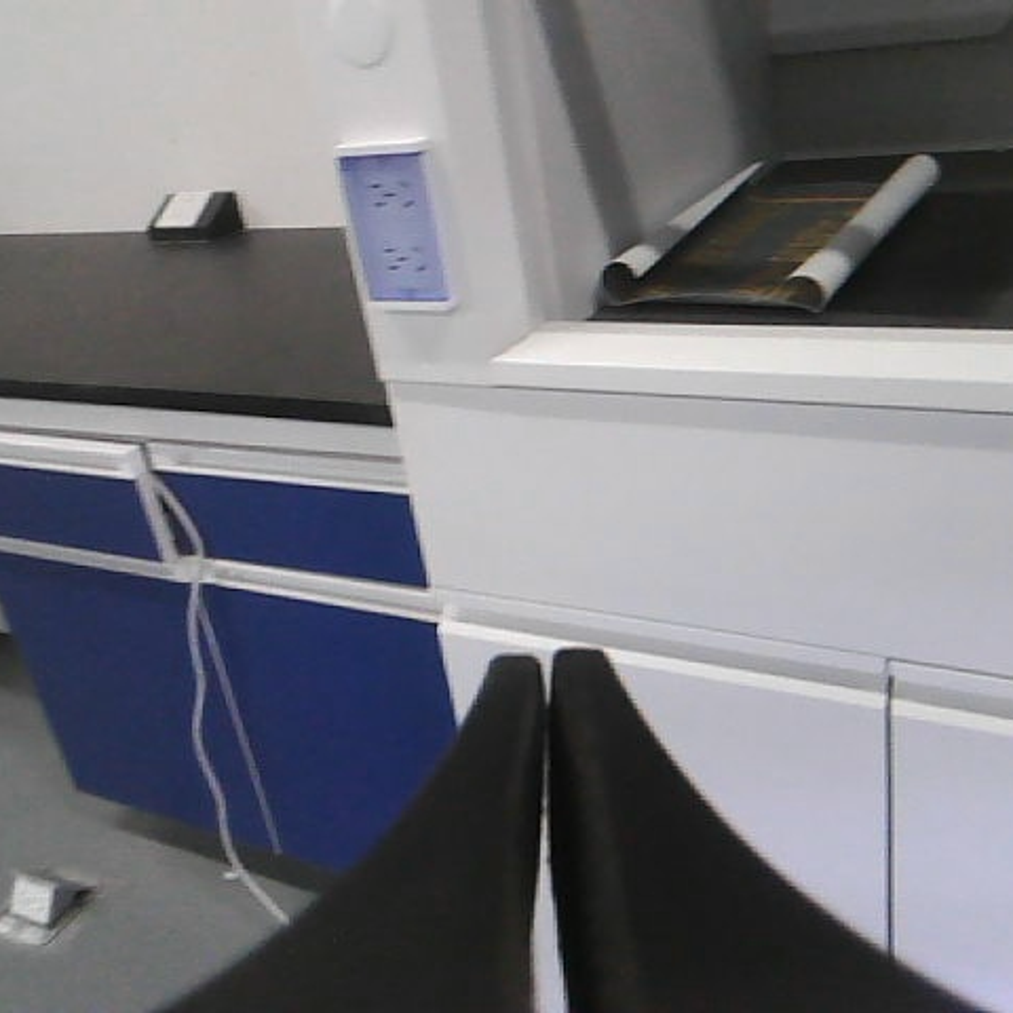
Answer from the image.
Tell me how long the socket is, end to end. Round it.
around 4 in
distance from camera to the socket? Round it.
around 27 in
